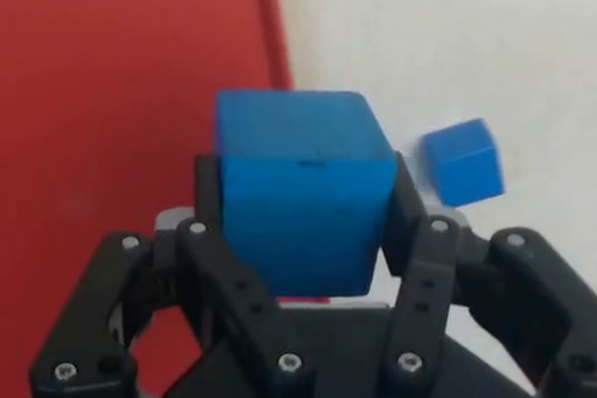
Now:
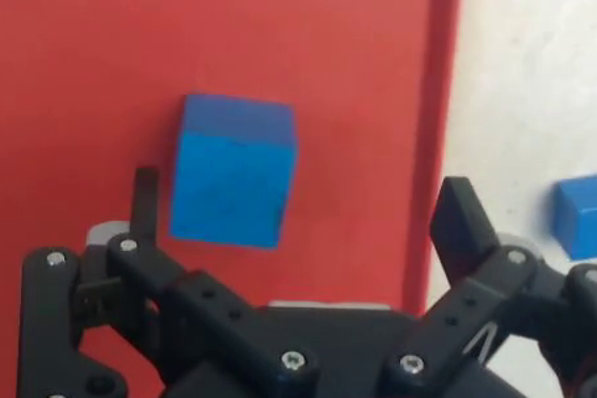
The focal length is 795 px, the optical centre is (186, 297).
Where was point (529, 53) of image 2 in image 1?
[369, 18]
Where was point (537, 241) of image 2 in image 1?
[420, 192]
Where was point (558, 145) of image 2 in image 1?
[418, 100]
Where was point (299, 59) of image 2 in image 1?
[156, 52]
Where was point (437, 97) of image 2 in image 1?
[289, 72]
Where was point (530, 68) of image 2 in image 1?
[374, 32]
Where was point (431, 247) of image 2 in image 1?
hidden
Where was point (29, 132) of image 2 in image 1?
out of view
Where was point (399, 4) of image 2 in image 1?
out of view
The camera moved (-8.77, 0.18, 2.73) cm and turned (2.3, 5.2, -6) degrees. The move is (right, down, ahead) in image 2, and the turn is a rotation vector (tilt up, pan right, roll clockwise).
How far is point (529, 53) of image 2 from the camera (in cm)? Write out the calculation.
Match in image 1: (369, 18)
Lens distortion: small
Without the rotation = (369, 18) rotated by (-2.3, -5.2, 6) degrees = (318, 74)
Disparity in x = 318 - 529 = -211 px
Pixels from centre = 318 - 186 = 132 px
Depth = (focal length * move right - pixels from centre * move ahead) / disparity = (795 * (-8.77) - 132 * 2.73) / (-211) = (-6972.15 - 360.36) / (-211) = -7332.51 / (-211) = 34.8 cm
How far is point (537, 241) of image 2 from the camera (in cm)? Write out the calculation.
Match in image 1: (420, 192)
Lens distortion: small
Without the rotation = (420, 192) rotated by (-2.3, -5.2, 6) degrees = (351, 247)
Disparity in x = 351 - 537 = -186 px
Pixels from centre = 351 - 186 = 165 px
Depth = (focal length * move right - pixels from centre * move ahead) / disparity = (795 * (-8.77) - 165 * 2.73) / (-186) = (-6972.15 - 450.45) / (-186) = -7422.6 / (-186) = 39.9 cm
